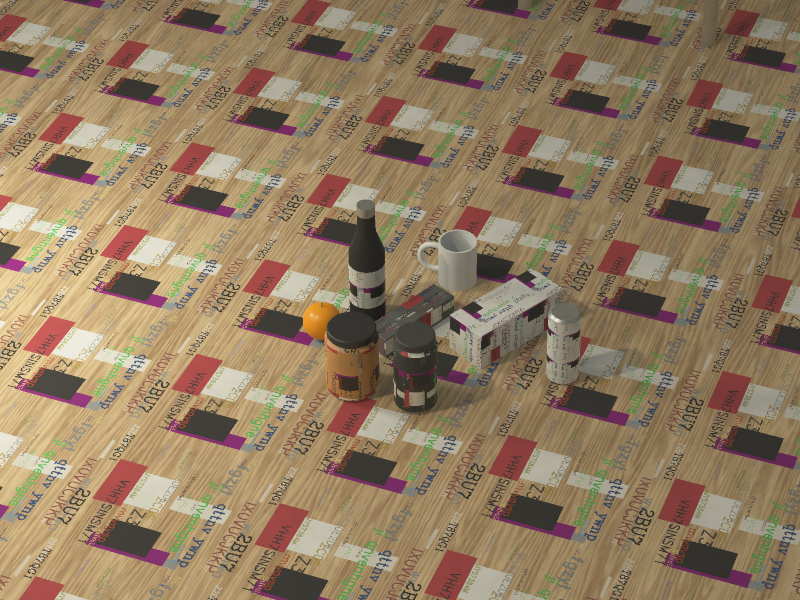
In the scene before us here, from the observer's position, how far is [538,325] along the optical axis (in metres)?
3.76

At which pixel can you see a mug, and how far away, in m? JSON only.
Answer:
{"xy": [454, 260], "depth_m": 3.824}

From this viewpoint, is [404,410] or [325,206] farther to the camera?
[325,206]

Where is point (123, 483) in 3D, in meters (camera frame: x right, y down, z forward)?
(-0.425, 0.282, 3.503)

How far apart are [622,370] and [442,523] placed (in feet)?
1.51

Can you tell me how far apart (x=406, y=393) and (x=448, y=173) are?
0.66 m

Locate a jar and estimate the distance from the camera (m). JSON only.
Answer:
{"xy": [415, 367], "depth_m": 3.557}

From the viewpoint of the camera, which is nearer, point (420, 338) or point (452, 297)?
point (420, 338)

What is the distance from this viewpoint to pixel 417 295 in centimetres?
379.6

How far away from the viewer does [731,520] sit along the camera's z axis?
3431mm

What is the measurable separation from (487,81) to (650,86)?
31.1cm

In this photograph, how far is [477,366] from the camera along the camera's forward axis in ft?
12.17

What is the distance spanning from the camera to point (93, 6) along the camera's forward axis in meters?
4.59

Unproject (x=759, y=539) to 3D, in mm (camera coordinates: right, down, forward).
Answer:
(537, 358, 3399)

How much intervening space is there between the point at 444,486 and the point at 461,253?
48.7 centimetres

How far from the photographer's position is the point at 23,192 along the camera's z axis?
409.6 cm

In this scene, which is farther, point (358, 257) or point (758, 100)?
point (758, 100)

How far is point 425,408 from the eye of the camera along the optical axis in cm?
361.6

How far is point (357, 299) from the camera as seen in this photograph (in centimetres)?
376.2
